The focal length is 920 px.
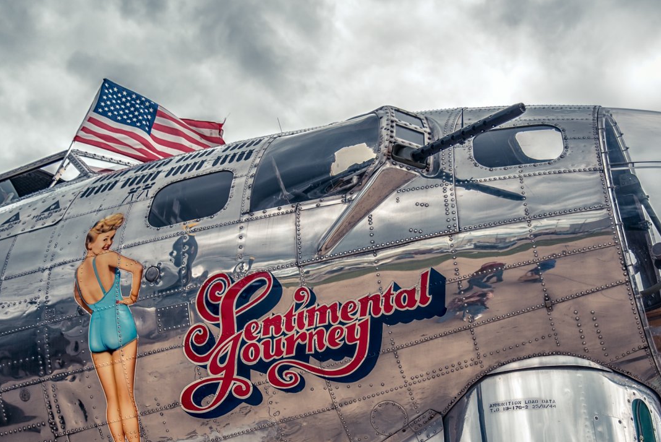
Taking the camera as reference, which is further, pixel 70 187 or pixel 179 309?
pixel 70 187

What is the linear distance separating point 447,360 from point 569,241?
1151 millimetres

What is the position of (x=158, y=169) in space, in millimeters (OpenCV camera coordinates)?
(-1517, -447, 8174)

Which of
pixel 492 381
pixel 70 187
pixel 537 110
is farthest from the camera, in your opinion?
pixel 70 187

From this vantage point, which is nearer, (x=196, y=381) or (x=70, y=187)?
(x=196, y=381)

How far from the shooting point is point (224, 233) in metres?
7.09

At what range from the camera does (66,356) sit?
7.11 m

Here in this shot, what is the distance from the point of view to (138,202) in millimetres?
7775

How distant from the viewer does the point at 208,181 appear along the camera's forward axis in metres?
7.62

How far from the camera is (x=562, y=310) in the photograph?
6124mm

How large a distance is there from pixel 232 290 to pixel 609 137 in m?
2.99

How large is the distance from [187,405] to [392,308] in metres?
1.70

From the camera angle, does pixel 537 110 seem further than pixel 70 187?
No

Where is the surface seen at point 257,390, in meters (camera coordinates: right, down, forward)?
(-0.52, 1.22, 6.56)

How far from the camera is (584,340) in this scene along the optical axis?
6.11 metres

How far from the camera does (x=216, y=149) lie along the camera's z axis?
819cm

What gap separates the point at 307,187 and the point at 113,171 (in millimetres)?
2774

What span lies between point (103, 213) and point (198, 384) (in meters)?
1.94

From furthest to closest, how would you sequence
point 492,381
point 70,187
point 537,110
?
point 70,187 → point 537,110 → point 492,381

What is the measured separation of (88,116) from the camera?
471 inches

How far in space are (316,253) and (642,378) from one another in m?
2.43

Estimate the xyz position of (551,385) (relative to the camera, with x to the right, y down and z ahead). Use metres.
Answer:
(1.45, 1.08, 5.97)

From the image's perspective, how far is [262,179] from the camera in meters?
7.33
